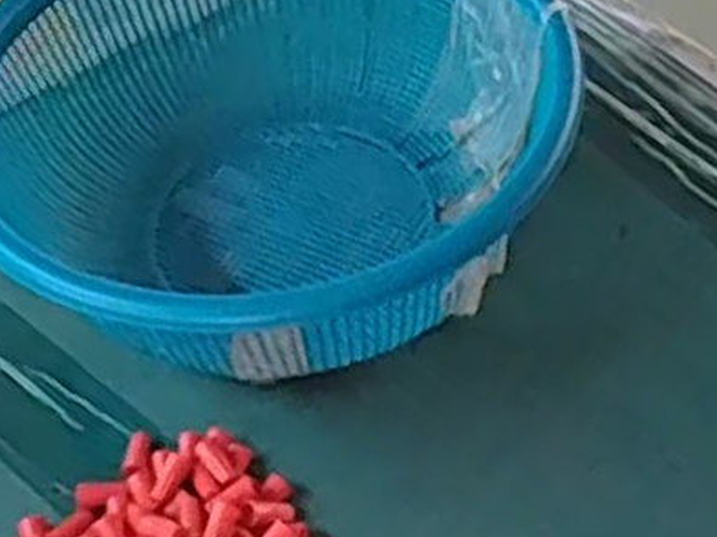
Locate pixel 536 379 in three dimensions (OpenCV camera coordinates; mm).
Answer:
(84, 52, 581)

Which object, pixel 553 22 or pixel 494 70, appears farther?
pixel 494 70

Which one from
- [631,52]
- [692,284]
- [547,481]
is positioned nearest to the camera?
[547,481]

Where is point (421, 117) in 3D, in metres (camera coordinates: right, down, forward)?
(0.035, -0.083, 0.691)

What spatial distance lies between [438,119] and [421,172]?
31mm

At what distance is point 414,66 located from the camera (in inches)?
27.43

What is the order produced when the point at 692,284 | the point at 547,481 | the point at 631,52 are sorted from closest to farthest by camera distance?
the point at 547,481, the point at 692,284, the point at 631,52

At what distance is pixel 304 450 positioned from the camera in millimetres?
570

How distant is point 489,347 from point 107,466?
186mm

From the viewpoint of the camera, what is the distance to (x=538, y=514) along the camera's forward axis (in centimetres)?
54.0

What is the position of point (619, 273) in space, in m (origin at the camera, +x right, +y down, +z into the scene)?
(0.132, 0.002, 0.626)

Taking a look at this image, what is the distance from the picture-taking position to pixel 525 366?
1.923ft

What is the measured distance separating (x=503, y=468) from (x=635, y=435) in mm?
62

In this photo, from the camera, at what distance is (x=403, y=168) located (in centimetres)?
68.3

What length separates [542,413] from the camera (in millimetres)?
568

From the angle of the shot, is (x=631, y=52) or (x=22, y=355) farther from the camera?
(x=631, y=52)

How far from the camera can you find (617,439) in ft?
1.82

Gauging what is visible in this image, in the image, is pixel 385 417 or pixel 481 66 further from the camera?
pixel 481 66

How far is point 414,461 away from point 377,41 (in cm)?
25.8

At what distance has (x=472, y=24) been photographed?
658 mm

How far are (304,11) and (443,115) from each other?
10.0cm

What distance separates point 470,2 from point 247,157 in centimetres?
14.8

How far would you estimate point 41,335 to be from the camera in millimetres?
629
